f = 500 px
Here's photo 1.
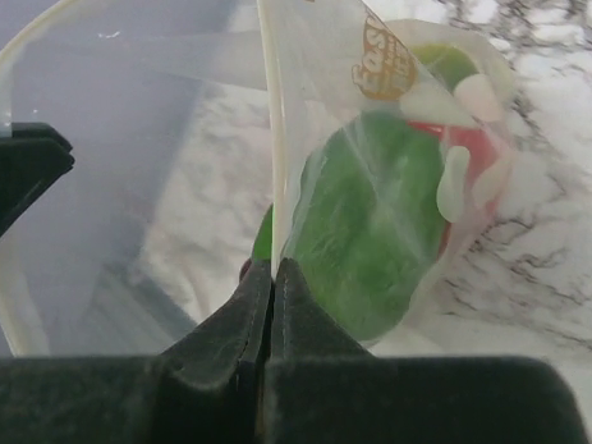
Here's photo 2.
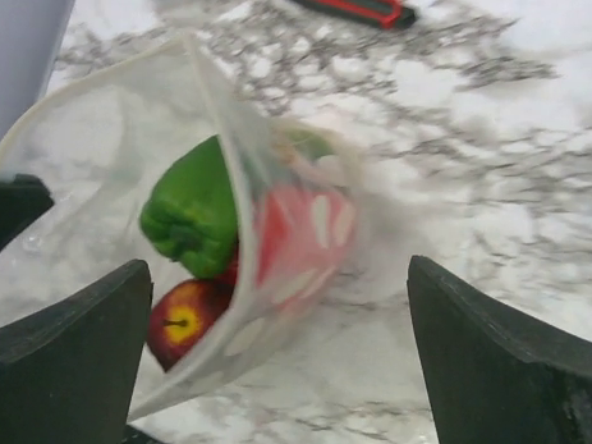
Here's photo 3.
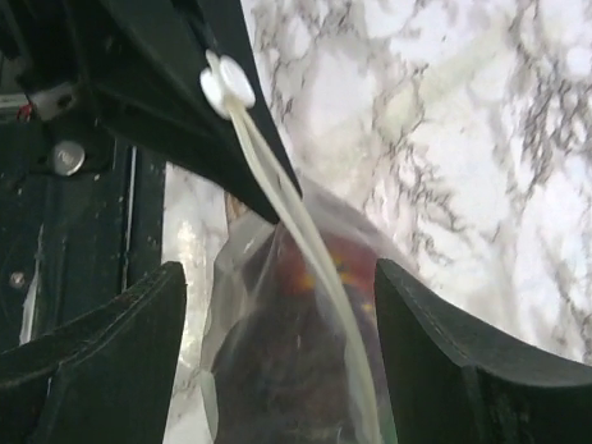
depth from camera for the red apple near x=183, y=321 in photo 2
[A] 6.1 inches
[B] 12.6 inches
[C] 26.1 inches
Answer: [B] 12.6 inches
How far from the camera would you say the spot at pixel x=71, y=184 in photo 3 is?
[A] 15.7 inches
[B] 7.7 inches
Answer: [A] 15.7 inches
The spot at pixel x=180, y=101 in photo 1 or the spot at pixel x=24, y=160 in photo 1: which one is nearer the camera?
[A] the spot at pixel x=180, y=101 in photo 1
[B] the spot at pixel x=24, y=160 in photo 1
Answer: [B] the spot at pixel x=24, y=160 in photo 1
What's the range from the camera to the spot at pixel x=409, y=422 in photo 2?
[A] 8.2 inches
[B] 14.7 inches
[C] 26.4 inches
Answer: [B] 14.7 inches
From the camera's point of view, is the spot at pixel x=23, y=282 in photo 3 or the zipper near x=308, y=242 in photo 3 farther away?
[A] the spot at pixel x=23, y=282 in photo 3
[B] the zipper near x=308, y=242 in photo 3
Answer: [A] the spot at pixel x=23, y=282 in photo 3
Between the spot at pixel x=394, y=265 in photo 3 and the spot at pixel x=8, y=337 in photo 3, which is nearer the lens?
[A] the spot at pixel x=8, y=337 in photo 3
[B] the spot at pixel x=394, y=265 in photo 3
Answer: [B] the spot at pixel x=394, y=265 in photo 3
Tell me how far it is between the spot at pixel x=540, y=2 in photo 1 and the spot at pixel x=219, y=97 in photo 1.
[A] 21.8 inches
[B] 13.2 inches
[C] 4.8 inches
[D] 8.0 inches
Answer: [B] 13.2 inches
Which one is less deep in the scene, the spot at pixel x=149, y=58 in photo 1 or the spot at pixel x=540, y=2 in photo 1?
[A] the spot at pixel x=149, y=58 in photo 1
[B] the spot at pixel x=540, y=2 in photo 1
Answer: [B] the spot at pixel x=540, y=2 in photo 1
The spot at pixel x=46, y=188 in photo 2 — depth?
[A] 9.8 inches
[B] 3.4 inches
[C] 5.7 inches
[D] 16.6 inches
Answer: [A] 9.8 inches
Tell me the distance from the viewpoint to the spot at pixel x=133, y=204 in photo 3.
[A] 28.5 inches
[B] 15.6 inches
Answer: [B] 15.6 inches
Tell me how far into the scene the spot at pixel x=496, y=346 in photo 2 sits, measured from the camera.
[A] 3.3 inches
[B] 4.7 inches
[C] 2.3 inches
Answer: [A] 3.3 inches
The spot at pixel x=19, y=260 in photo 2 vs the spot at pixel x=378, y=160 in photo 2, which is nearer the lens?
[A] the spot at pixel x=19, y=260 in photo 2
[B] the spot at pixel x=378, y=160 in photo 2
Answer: [B] the spot at pixel x=378, y=160 in photo 2
